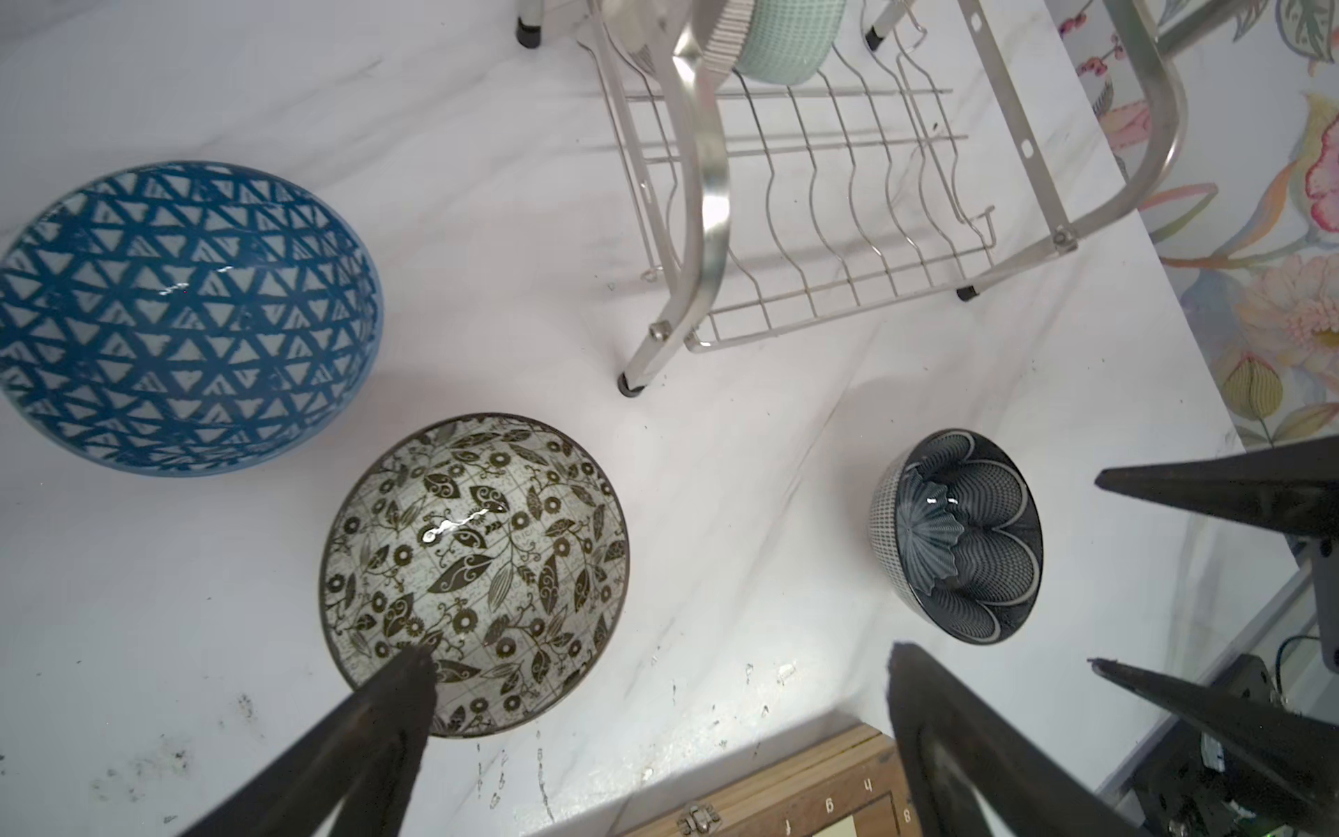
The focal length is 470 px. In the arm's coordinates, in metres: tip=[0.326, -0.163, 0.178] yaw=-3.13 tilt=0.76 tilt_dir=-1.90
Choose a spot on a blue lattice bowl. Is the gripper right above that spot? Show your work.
Blue lattice bowl: pixel (192, 291)
Spot straight below the gripper: (568, 592)
Offset right in the image ≈ -0.172 m
Offset up in the image ≈ 0.126 m
Image right, in the arm's axes = (cos(yaw), sin(yaw)) = (cos(-3.13), sin(-3.13)) = (-1.000, -0.012)
Image up, in the arm's axes = (-sin(yaw), cos(yaw)) = (0.012, -1.000)
Move = offset right × image right + offset up × image up = -0.172 × (-1.000, -0.012) + 0.126 × (0.012, -1.000) = (0.174, -0.124) m
Goal = tip + move = (0.326, -0.163) + (0.174, -0.124) = (0.500, -0.287) m
Length of the move = √(0.174² + (-0.124)²) = 0.214 m
Lined up (within 0.02 m)? 0.214 ≥ 0.02, so no
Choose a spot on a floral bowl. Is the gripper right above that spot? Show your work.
Floral bowl: pixel (955, 524)
Spot straight below the gripper: (568, 592)
Offset right in the image ≈ 0.260 m
Offset up in the image ≈ 0.029 m
Image right, in the arm's axes = (cos(yaw), sin(yaw)) = (cos(-3.13), sin(-3.13)) = (-1.000, -0.012)
Image up, in the arm's axes = (-sin(yaw), cos(yaw)) = (0.012, -1.000)
Move = offset right × image right + offset up × image up = 0.260 × (-1.000, -0.012) + 0.029 × (0.012, -1.000) = (-0.260, -0.032) m
Goal = tip + move = (0.326, -0.163) + (-0.260, -0.032) = (0.066, -0.195) m
Length of the move = √((-0.260)² + (-0.032)²) = 0.262 m
Lined up (within 0.02 m)? 0.262 ≥ 0.02, so no
